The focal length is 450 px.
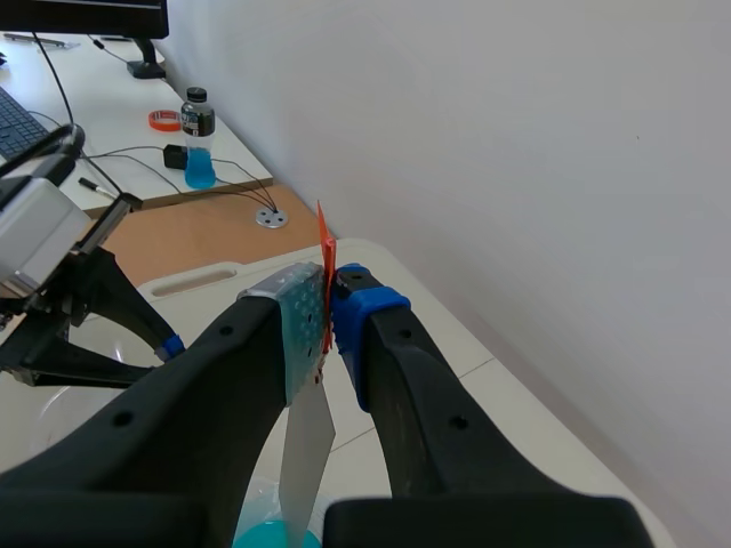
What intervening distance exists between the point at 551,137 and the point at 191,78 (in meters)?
1.28

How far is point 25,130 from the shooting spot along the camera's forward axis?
103.5cm

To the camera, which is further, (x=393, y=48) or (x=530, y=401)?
(x=393, y=48)

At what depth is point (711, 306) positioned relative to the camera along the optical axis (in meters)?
0.48

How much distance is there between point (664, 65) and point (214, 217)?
0.85 m

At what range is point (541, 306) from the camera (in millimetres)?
645

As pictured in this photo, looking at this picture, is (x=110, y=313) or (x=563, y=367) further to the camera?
(x=563, y=367)

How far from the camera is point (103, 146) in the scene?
107.7cm

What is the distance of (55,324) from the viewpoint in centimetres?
22.9

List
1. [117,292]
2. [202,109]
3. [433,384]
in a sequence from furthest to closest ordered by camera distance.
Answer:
1. [202,109]
2. [117,292]
3. [433,384]

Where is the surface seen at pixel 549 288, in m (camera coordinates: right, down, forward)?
(0.250, 0.024, 0.627)

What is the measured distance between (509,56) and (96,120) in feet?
3.55

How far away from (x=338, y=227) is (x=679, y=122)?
0.68 metres

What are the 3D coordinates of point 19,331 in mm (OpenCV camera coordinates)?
(-181, 31, 227)

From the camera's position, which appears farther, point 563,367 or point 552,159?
point 563,367

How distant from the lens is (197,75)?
4.564ft

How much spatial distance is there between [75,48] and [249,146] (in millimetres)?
782

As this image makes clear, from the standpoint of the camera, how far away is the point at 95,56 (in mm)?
1446

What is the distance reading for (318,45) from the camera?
882 millimetres

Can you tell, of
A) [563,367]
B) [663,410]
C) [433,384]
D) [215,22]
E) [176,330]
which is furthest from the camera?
[215,22]

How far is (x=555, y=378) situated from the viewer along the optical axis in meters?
0.66

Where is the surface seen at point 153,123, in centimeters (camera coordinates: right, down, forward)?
(-58.7, -39.6, 119.1)

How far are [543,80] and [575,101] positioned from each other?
5.1cm
